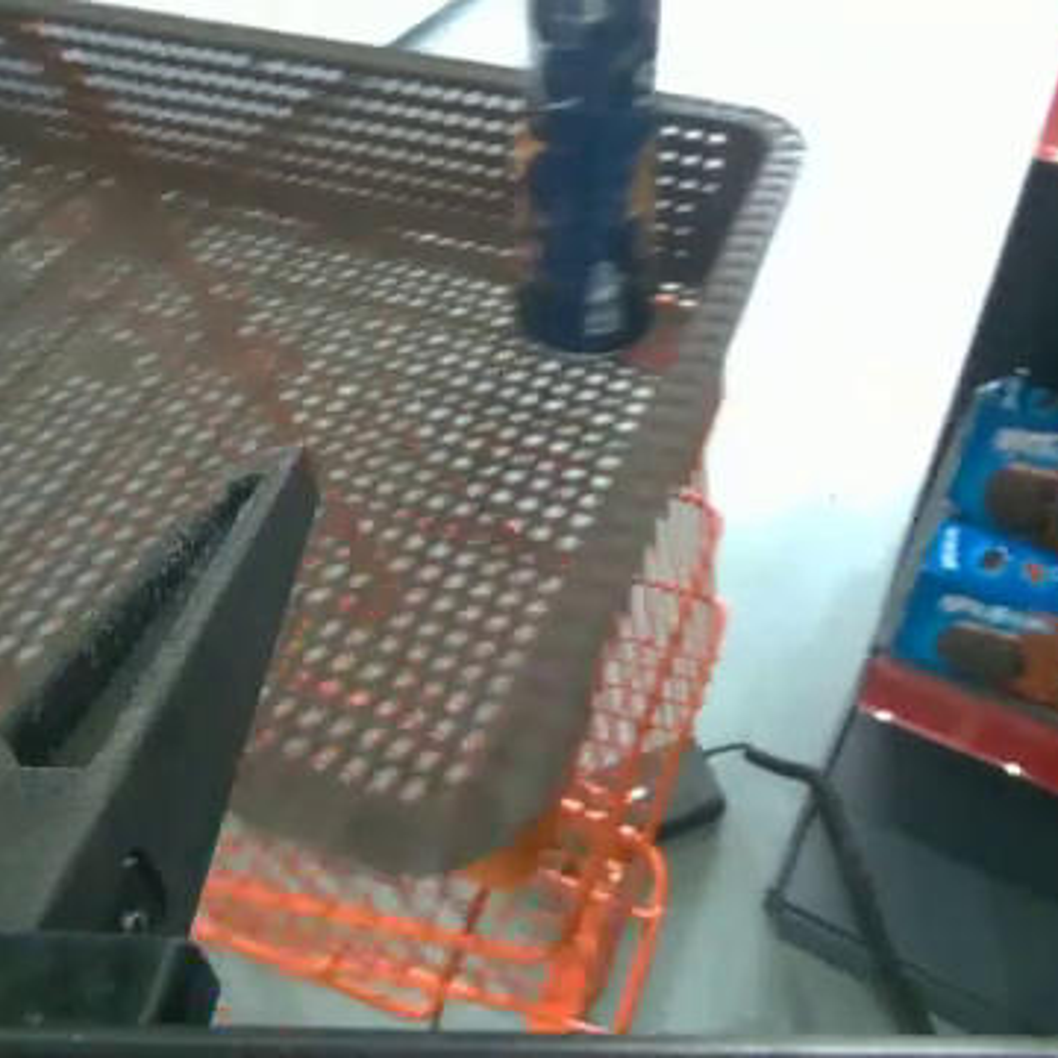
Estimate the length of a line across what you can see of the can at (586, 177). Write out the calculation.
Actual span ≈ 5.0 cm
Edges: (518, 176), (653, 178)
Span in pixels = sqrt((653 - 518)^2 + (178 - 176)^2) = 135 px
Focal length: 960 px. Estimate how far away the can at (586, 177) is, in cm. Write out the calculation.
Depth = focal length * actual span / span in pixels = 960 * 5.0 / 135 = 35.6 cm
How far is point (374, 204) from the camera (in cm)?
49.4
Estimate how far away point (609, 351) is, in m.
0.416
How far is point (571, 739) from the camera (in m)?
0.233
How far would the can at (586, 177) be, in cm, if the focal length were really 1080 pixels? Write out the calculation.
Depth = focal length * actual span / span in pixels = 1080 * 5.0 / 135 = 40.0 cm
